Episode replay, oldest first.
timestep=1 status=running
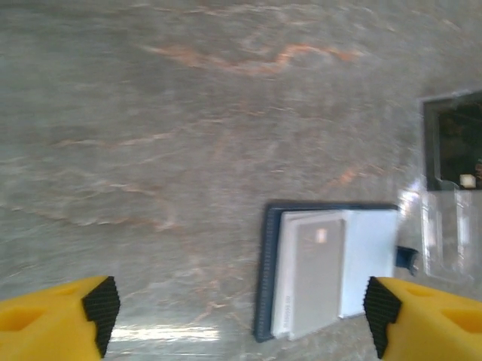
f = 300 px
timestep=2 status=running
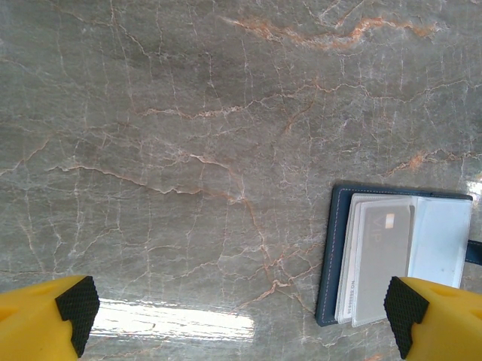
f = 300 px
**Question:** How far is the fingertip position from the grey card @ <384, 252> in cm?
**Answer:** 16.9

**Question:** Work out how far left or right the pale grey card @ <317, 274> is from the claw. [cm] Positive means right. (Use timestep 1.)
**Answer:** 6.0

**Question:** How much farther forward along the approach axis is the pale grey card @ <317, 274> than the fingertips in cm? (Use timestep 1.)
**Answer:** 10.9

